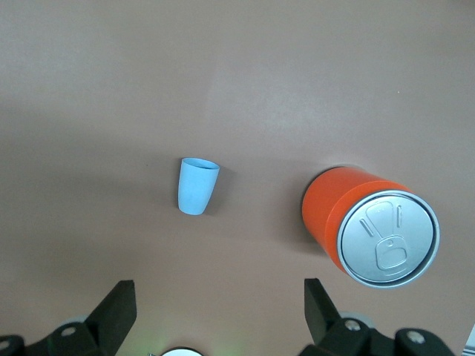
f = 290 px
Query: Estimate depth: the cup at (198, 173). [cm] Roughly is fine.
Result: It's about 57 cm away.
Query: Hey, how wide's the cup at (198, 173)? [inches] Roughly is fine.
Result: Roughly 3 in.
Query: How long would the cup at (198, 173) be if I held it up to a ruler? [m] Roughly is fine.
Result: Roughly 0.12 m at its longest.
